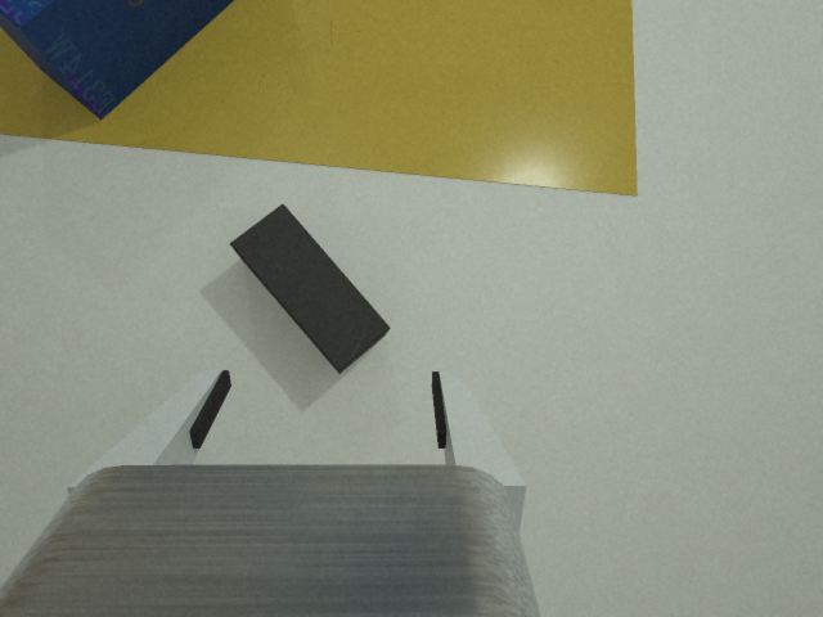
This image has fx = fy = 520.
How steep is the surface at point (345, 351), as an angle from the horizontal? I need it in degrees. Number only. 0
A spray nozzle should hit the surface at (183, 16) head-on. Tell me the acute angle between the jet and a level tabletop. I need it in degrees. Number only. 0
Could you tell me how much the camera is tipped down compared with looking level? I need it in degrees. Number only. 78
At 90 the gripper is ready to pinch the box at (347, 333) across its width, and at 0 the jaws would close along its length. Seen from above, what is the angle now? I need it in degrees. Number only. 49
